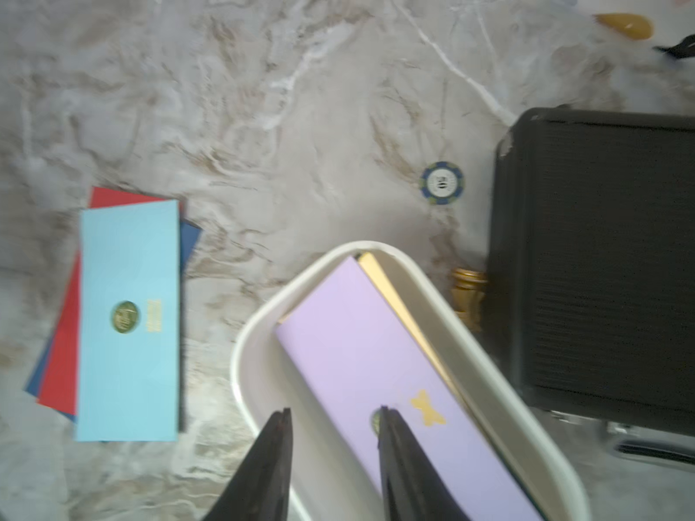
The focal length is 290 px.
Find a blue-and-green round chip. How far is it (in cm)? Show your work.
Pixel: (441, 179)
Edges: (422, 192), (462, 173)
Size in the image = sqrt((462 - 422)**2 + (192 - 173)**2) = 44 px
True size ~ 4.1 cm
Distance = focal length * true size / size in the image = 290 * 4.1 / 44 = 27.0 cm
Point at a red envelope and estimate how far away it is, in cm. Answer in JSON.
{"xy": [56, 395], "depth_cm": 30.2}
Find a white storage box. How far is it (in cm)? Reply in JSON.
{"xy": [331, 492], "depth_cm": 23.0}
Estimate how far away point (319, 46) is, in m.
0.32
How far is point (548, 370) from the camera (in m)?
0.20
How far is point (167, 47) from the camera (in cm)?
34.1
